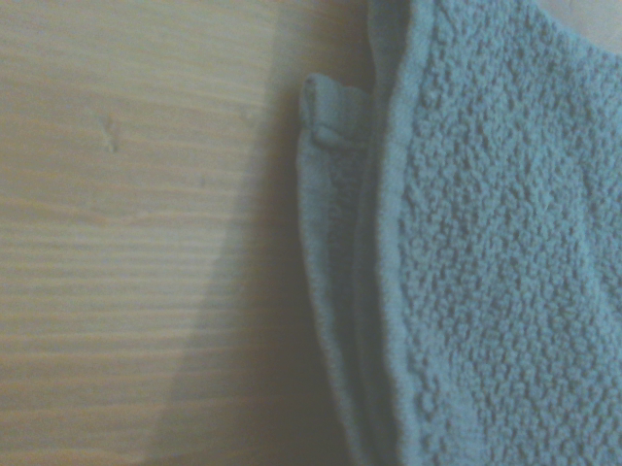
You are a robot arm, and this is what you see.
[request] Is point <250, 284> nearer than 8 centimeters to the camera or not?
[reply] No
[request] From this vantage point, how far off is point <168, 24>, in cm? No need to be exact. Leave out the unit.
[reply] 13
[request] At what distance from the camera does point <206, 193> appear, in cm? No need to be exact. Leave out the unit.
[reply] 13
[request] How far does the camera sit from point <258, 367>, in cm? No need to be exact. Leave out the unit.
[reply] 14
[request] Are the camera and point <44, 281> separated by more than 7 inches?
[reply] No
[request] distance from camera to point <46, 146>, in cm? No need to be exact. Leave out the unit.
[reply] 11
